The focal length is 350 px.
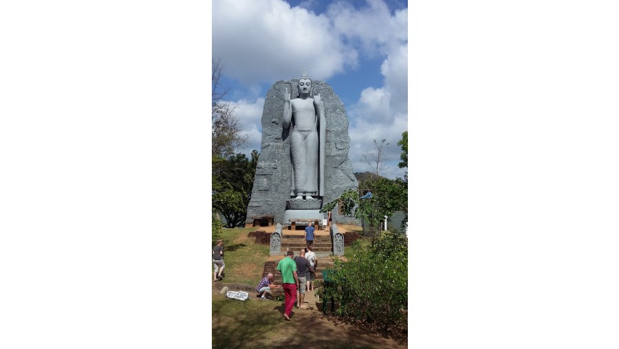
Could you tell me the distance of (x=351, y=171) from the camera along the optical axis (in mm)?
14328

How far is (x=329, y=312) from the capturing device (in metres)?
5.46

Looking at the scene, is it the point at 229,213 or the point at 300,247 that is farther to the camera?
the point at 229,213

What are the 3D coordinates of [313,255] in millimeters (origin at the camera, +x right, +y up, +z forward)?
(80, -1714, 7371)

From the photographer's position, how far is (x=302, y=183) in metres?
12.9

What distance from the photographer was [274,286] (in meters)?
7.12

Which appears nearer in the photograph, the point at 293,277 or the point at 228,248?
the point at 293,277

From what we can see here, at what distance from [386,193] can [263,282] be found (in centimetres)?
291

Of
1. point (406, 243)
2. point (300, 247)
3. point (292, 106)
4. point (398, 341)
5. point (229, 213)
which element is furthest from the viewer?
point (229, 213)

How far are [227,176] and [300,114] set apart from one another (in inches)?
137

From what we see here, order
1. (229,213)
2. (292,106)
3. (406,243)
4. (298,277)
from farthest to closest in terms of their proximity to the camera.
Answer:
(229,213), (292,106), (298,277), (406,243)

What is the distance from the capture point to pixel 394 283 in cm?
500

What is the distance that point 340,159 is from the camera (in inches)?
560

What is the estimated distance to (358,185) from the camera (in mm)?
14328

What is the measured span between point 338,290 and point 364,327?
891 millimetres

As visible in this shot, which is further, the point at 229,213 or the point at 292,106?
the point at 229,213

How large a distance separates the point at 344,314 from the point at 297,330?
100cm

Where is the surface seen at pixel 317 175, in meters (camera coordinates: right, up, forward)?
(0.30, -0.03, 13.09)

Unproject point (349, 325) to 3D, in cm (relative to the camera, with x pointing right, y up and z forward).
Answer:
(57, -214, 496)

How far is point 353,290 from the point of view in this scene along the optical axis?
5.36m

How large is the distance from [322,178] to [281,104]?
382cm

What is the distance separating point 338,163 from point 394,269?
9280 millimetres

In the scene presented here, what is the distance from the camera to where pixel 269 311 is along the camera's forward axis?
5246mm
